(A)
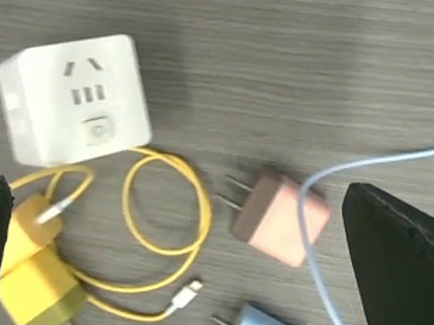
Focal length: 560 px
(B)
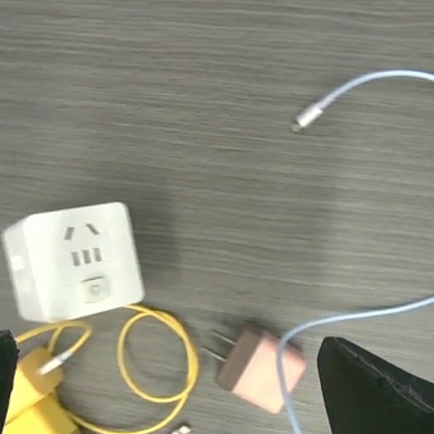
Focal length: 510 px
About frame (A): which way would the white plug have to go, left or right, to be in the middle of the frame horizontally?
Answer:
right
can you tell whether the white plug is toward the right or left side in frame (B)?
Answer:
left
